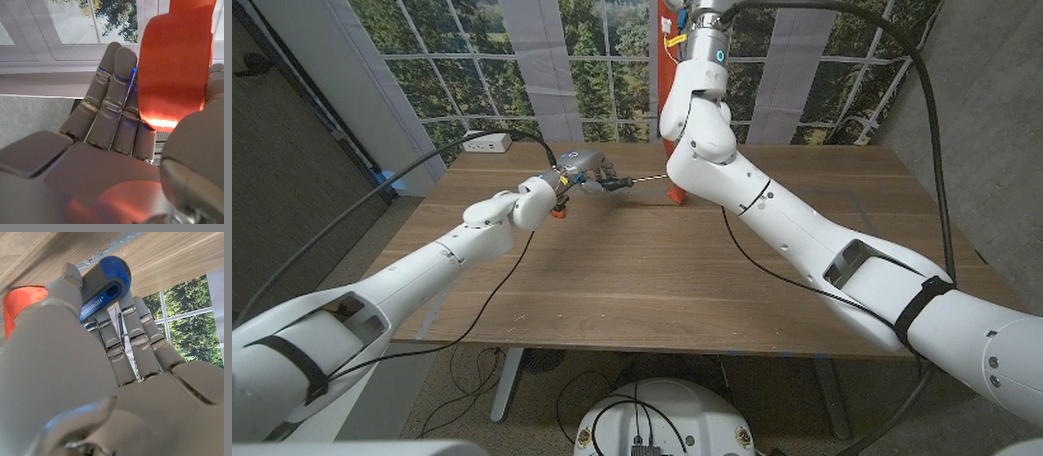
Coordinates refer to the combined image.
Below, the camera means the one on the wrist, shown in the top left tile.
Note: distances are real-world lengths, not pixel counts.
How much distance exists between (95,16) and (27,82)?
15.21 inches

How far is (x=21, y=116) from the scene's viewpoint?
3.266 feet

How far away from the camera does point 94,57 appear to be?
0.506m

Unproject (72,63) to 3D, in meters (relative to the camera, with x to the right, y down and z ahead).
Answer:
(-0.129, -0.152, 0.543)

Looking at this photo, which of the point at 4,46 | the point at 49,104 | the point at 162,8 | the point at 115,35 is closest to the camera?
the point at 162,8

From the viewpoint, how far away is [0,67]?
62.1 cm

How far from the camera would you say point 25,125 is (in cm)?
101.4

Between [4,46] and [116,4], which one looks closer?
[116,4]

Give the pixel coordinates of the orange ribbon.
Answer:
[176,59]

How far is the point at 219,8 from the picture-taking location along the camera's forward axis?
334 mm

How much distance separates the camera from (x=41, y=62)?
1.857 feet

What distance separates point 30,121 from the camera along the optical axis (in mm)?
1058

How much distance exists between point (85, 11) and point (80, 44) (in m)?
0.093

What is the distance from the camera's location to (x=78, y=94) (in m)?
0.631

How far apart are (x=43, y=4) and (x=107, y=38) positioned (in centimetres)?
17.0

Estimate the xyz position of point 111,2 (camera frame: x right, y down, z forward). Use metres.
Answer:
(0.003, -0.256, 0.387)

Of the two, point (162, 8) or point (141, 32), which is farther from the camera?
point (141, 32)
